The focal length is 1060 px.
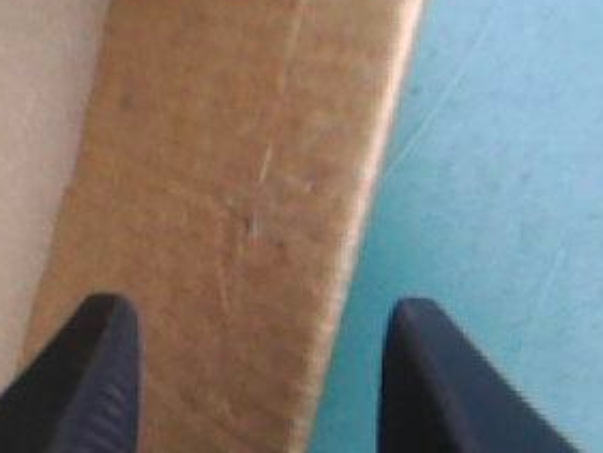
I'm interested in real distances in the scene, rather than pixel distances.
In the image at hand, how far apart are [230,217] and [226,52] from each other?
0.030m

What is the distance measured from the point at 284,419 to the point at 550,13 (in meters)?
0.135

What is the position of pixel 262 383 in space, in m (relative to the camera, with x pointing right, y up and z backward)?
(-0.006, -0.022, -0.152)

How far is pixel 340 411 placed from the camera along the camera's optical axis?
252 mm

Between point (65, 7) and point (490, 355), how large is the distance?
12.6 centimetres

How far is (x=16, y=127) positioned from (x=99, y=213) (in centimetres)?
4.1

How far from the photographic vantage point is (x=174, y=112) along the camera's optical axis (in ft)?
0.630

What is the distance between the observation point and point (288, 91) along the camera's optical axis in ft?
0.516

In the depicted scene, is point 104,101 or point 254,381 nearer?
point 254,381

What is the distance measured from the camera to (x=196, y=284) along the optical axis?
6.83 inches

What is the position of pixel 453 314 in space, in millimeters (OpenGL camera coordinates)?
(35, -20, -249)

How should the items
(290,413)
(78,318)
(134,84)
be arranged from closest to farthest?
(78,318) → (290,413) → (134,84)

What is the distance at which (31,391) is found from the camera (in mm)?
96

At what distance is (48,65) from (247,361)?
0.115 metres

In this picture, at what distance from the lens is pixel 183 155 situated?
186 mm

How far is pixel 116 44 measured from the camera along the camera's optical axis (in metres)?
0.228

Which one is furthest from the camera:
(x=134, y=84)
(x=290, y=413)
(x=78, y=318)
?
(x=134, y=84)

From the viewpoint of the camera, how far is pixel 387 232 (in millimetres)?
248

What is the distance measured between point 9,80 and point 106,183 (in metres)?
0.045

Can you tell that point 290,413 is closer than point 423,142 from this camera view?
Yes

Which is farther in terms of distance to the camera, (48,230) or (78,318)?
(48,230)

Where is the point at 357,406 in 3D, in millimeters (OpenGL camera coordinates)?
(13, -41, -252)

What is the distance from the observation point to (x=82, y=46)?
0.794ft
